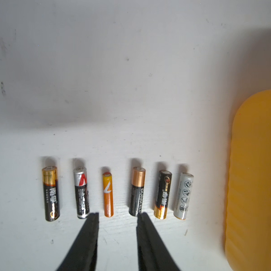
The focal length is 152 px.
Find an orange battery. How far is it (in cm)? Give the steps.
Position in the image: (107, 194)
Opposite edges: (107, 171), (109, 217)
Size in the image = √((109 − 107)² + (217 − 171)²) = 46 px
True size ≈ 4.6 cm
Distance = focal length × true size ÷ size in the image = 152 × 4.6 ÷ 46 = 15.2 cm
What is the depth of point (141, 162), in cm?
17.1
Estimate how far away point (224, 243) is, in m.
0.202
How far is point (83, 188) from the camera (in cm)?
15.1
